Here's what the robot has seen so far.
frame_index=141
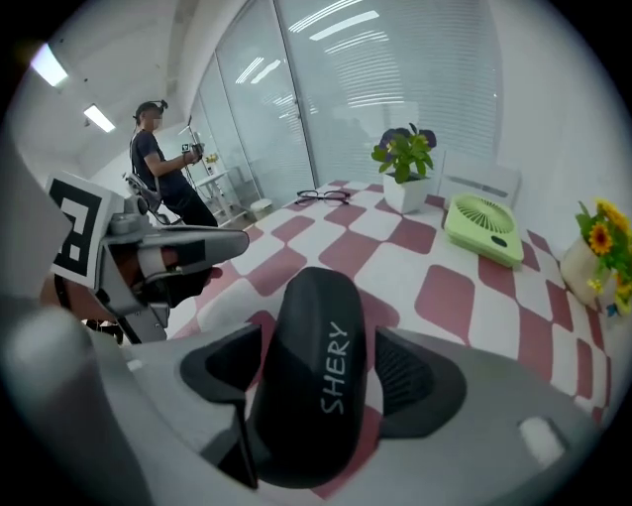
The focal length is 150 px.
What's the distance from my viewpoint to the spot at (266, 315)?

Approximately 15.7 centimetres

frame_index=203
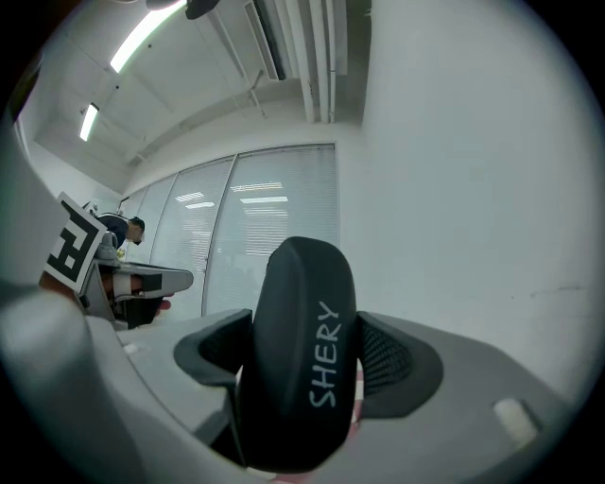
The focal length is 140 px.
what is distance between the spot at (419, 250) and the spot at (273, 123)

Approximately 191.3 centimetres

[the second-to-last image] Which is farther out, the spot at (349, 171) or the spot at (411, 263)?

The spot at (349, 171)

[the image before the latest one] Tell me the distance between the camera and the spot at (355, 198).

Approximately 33.5 centimetres

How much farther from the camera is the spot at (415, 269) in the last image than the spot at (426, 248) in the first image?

28.8 centimetres

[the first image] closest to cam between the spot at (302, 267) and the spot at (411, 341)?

The spot at (411, 341)

